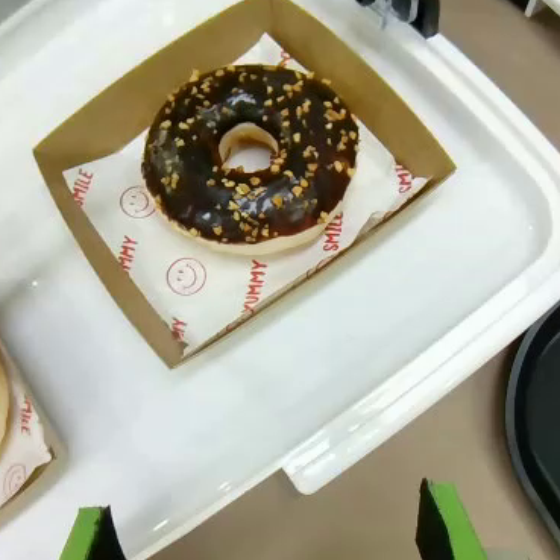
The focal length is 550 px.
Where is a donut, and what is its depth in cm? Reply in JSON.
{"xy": [272, 210], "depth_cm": 20.9}
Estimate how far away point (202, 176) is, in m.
0.215
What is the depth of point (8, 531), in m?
0.252
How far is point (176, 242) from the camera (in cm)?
25.0
